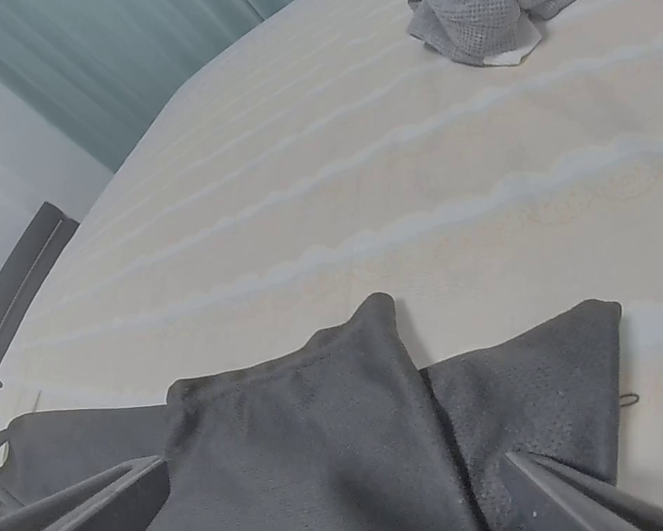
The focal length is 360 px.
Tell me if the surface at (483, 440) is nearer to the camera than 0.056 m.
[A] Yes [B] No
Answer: [B] No
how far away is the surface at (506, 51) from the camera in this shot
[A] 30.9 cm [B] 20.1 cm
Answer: [B] 20.1 cm
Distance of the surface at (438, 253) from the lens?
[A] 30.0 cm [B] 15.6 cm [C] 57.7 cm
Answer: [B] 15.6 cm
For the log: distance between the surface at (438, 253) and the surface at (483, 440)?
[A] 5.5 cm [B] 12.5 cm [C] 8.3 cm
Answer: [C] 8.3 cm
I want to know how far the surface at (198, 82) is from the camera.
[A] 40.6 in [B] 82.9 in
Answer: [A] 40.6 in
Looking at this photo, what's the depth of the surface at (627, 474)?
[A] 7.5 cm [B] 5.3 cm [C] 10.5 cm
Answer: [A] 7.5 cm
